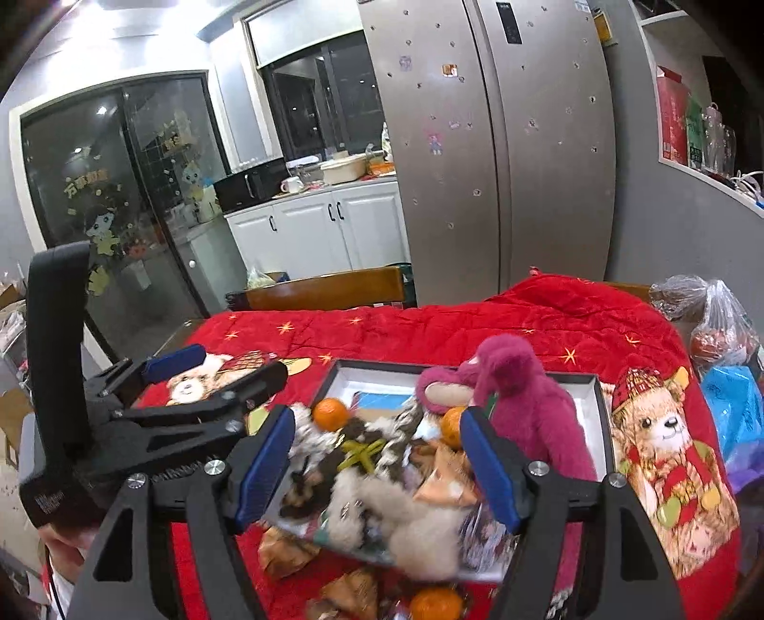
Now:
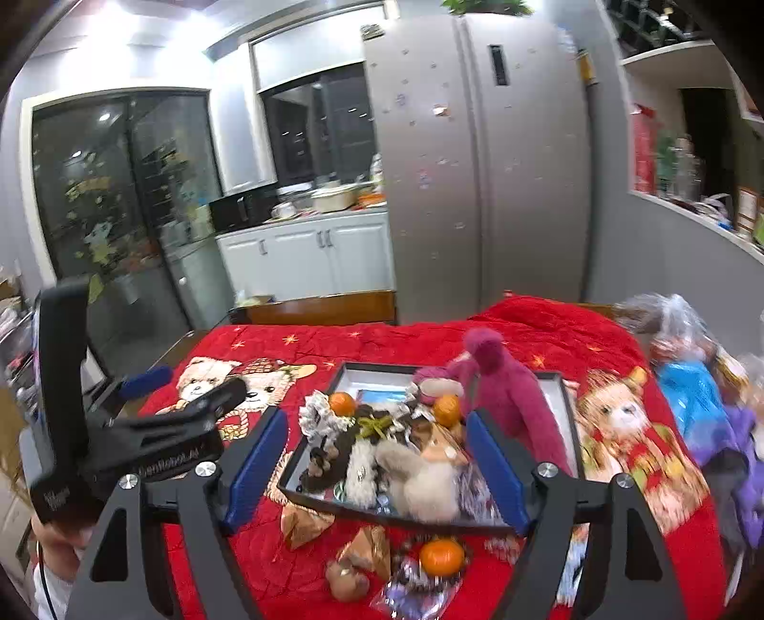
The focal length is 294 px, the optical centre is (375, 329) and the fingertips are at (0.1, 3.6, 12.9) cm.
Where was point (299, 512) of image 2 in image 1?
[278, 545]
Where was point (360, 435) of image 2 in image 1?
[344, 463]
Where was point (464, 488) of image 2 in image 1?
[468, 536]
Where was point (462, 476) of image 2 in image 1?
[468, 522]
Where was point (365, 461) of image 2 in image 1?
[349, 496]
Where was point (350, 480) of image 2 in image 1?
[332, 517]
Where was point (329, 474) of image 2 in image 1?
[311, 503]
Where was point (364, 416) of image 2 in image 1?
[351, 437]
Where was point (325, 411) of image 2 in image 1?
[306, 429]
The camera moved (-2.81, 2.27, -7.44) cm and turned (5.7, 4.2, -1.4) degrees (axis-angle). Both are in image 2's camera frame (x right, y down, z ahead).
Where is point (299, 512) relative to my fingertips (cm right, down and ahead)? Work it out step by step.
Same point in image 1: (278, 545)
Lens distortion: too large to triangulate
Depth ≈ 23.9 cm
Right of the camera ≈ -7.4 cm
Down from the camera ≈ 17.9 cm
Offset = (right, down, depth) - fingertips = (-7.4, 17.9, 23.9) - (0.1, 3.6, 12.9) = (-7.5, 14.3, 11.0) cm
Is that point where the fingertips would close? no
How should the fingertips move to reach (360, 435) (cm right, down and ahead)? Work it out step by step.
Same point in image 1: (344, 463)
Lens distortion: small
Corrected for the turn = (344, 463) rotated by (-5.7, -4.2, 1.4) degrees = (316, 501)
Disparity in y = 501 - 435 = 66 px
Pixels from centre = 501 - 329 = 172 px
Depth = (focal length × move down - pixels from centre × move ahead) / disparity = (294 × 2.27 - 172 × (-7.44)) / 66 = (667.38 - (-1279.68)) / 66 = 1947.06 / 66 = 29.5 cm
Right of the camera ≈ -1.6 cm
Down from the camera ≈ 11.1 cm
Offset = (right, down, depth) - fingertips = (-1.6, 11.1, 29.5) - (0.1, 3.6, 12.9) = (-1.7, 7.5, 16.6) cm
Is that point where the fingertips would close? no
